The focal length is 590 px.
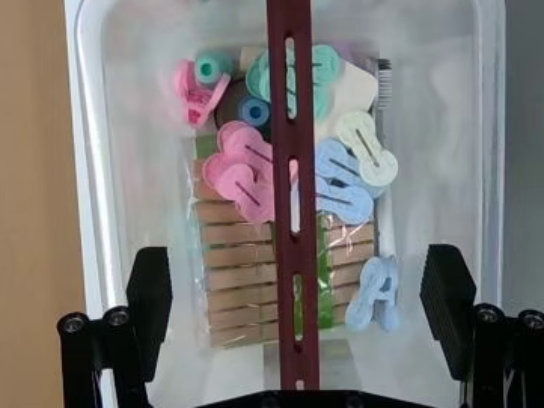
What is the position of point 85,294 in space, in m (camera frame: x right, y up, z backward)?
(-0.154, -0.075, -0.483)

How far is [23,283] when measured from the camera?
1.592 feet

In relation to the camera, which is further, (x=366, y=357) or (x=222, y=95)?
(x=366, y=357)

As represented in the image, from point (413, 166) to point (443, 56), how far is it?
7.8cm

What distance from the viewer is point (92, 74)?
0.277 metres

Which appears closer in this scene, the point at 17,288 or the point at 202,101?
the point at 202,101

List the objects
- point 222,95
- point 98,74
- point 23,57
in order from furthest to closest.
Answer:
point 23,57, point 222,95, point 98,74

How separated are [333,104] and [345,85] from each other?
1.5 cm

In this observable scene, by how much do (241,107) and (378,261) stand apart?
141 millimetres

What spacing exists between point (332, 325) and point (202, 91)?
7.43 inches

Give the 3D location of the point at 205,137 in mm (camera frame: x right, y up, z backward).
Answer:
(-44, 44, -388)

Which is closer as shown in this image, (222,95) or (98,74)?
(98,74)

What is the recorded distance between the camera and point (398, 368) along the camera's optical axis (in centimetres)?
45.3

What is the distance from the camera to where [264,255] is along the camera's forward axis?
39.6cm

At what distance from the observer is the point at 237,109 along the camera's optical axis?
387mm

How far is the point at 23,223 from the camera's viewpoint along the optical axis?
475 millimetres

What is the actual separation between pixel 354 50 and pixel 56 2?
8.93 inches

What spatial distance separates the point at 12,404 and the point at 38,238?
6.00 inches

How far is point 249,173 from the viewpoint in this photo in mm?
366

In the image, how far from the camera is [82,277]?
19.06 inches

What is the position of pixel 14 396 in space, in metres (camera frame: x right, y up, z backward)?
(-0.223, -0.167, -0.504)

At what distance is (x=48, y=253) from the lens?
0.480 meters

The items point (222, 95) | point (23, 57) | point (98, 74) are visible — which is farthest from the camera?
point (23, 57)
